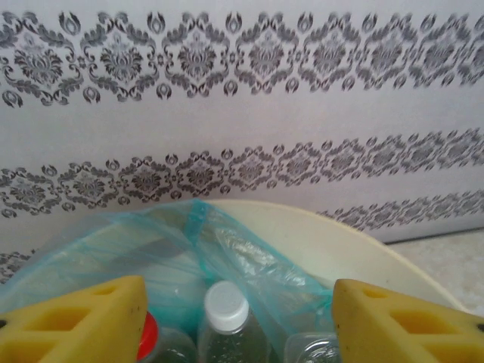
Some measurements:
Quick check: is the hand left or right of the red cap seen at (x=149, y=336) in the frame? Right
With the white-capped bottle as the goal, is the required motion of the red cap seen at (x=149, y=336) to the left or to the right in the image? Right
